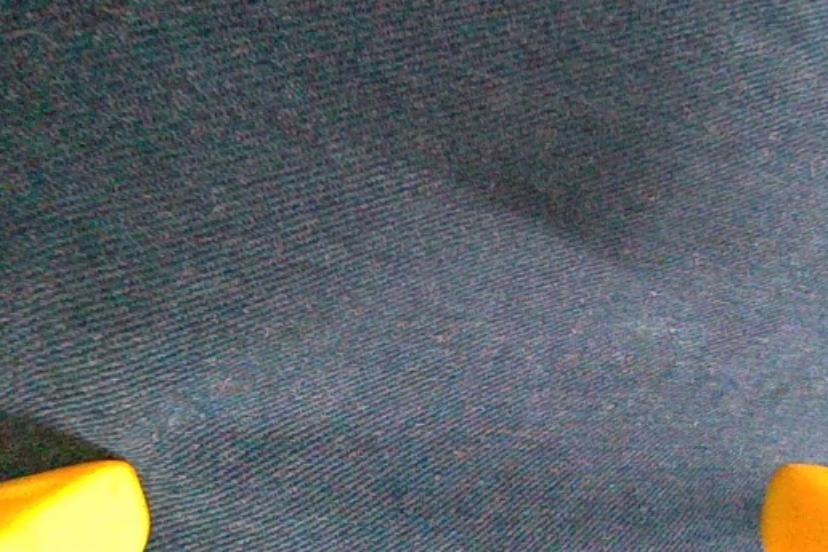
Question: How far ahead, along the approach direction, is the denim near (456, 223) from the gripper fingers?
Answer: 3.0 centimeters

